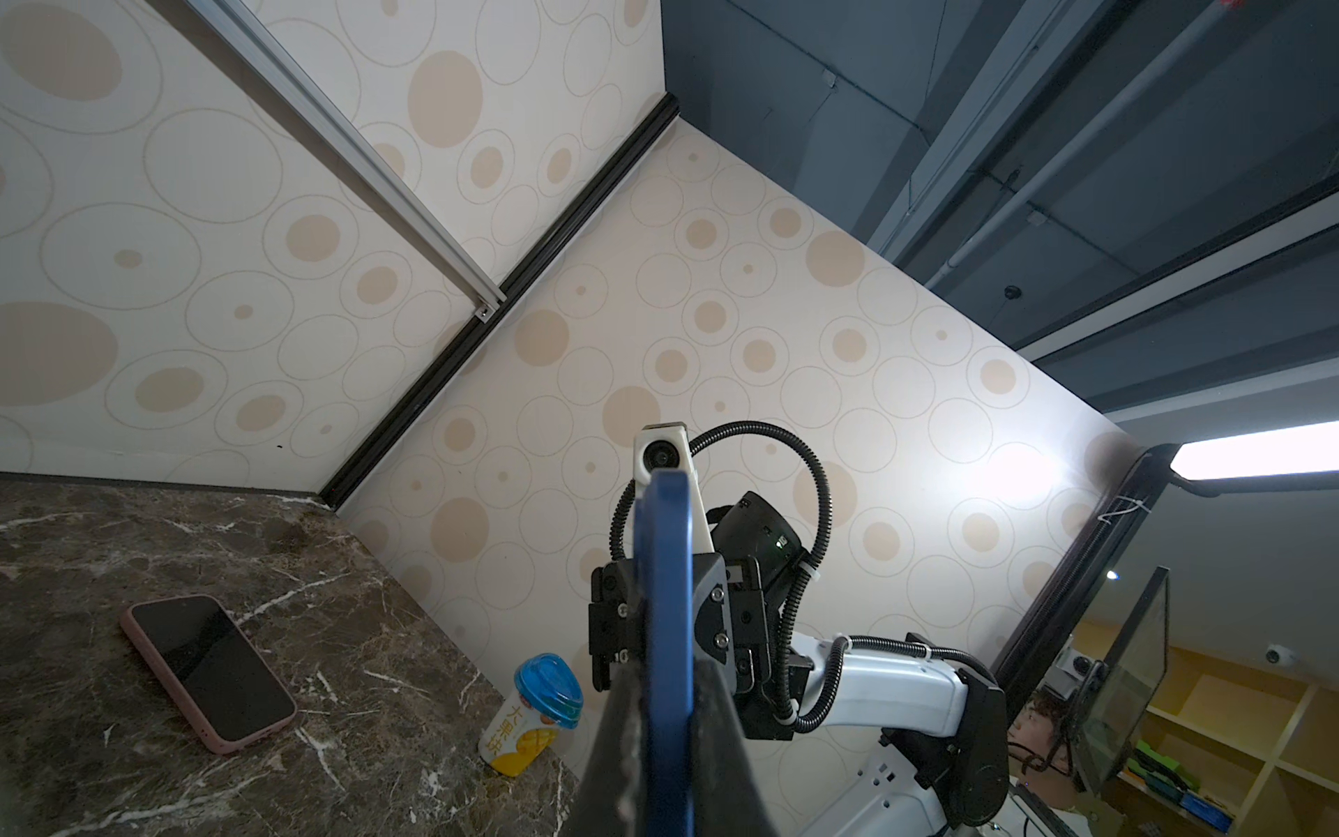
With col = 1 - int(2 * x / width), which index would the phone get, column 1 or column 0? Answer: column 1
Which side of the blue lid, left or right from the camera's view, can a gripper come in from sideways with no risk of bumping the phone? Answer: right
